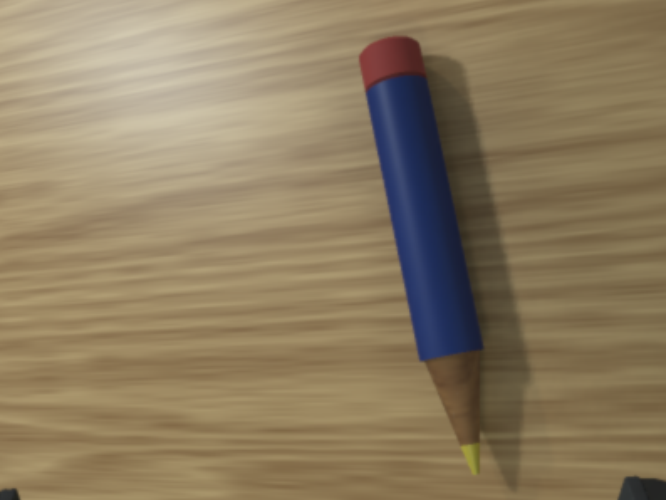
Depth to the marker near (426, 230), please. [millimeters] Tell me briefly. Estimated at 194 mm.
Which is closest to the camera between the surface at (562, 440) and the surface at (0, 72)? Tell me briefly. The surface at (562, 440).
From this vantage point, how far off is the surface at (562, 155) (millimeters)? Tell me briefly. Approximately 199 mm.
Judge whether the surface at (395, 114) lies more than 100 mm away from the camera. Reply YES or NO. YES
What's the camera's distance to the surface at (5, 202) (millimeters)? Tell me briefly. Maybe 267 mm.
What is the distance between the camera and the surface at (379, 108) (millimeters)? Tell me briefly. The surface at (379, 108) sits about 202 mm away.
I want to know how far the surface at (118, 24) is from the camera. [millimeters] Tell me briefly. It's 255 mm away.
